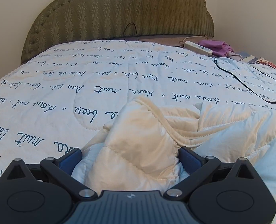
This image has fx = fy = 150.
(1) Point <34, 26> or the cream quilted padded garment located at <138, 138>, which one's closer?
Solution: The cream quilted padded garment located at <138, 138>
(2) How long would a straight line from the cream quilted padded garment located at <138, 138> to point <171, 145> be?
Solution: 1.2 inches
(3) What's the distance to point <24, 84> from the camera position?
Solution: 9.9 inches
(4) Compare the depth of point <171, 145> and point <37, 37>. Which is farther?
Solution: Point <37, 37>
